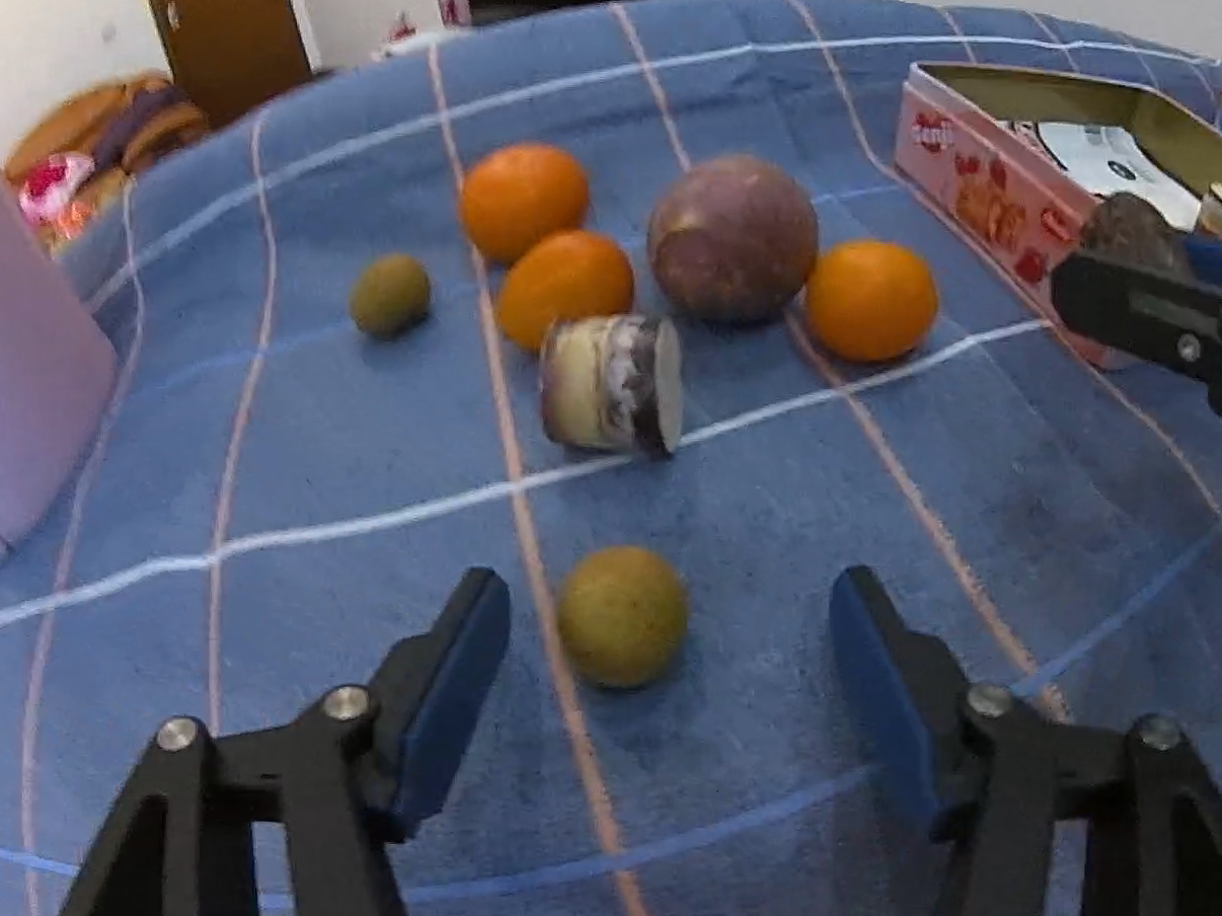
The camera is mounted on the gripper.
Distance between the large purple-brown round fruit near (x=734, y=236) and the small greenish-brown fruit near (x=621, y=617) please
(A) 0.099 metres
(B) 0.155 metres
(A) 0.099 metres
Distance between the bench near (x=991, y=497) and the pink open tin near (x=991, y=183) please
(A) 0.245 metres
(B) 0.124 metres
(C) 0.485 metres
(B) 0.124 metres
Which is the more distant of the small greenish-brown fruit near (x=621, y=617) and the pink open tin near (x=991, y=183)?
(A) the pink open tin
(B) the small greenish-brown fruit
(A) the pink open tin
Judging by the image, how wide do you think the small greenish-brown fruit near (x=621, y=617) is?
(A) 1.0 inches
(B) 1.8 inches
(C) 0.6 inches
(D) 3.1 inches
(A) 1.0 inches
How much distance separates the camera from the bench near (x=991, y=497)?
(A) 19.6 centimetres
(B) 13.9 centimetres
(B) 13.9 centimetres
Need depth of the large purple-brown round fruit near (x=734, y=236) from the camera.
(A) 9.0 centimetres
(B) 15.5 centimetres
(B) 15.5 centimetres
